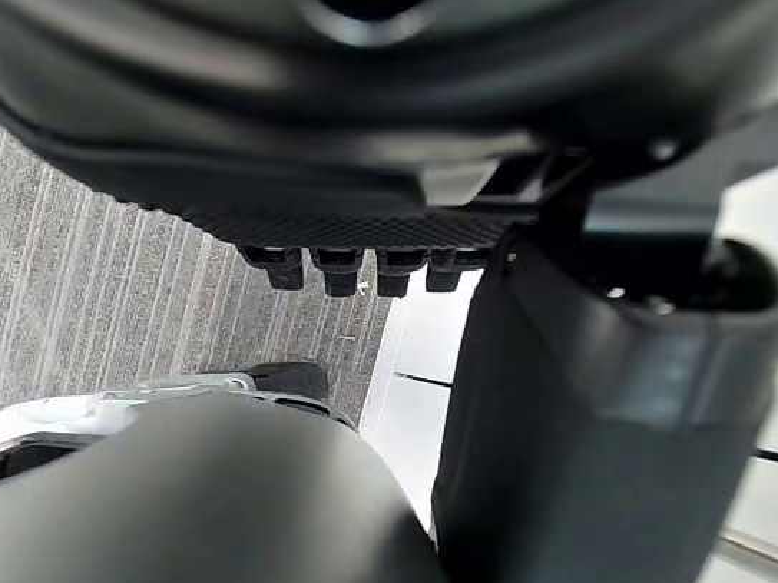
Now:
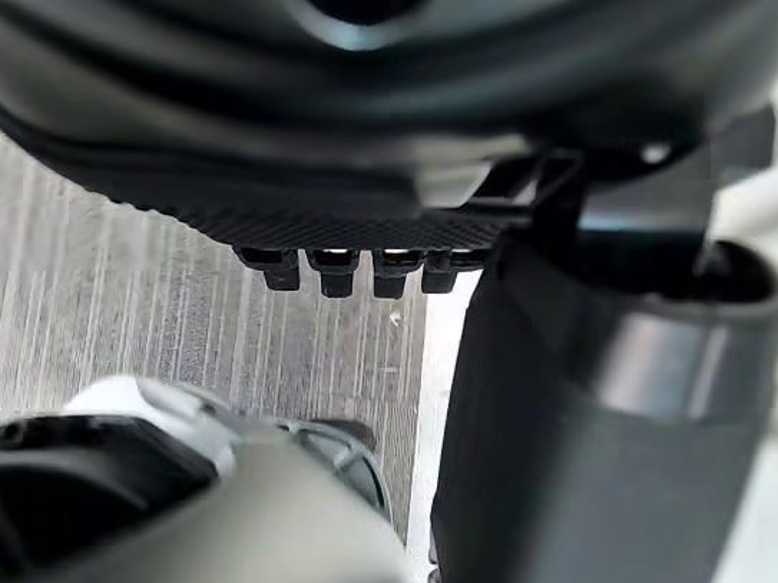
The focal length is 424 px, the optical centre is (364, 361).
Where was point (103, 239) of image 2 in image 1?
hidden
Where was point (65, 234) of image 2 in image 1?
hidden
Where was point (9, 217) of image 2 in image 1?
out of view
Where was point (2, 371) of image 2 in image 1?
out of view
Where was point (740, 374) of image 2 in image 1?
on the gripper
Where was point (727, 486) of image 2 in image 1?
on the gripper
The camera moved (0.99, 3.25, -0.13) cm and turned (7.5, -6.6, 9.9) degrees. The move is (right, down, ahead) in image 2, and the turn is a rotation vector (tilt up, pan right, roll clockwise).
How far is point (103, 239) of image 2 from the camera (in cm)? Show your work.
Match in image 1: hidden, so can't triangulate
Depth by eye ≈ 59.4 cm
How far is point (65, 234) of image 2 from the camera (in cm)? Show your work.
Match in image 1: hidden, so can't triangulate
Depth by eye ≈ 58.8 cm
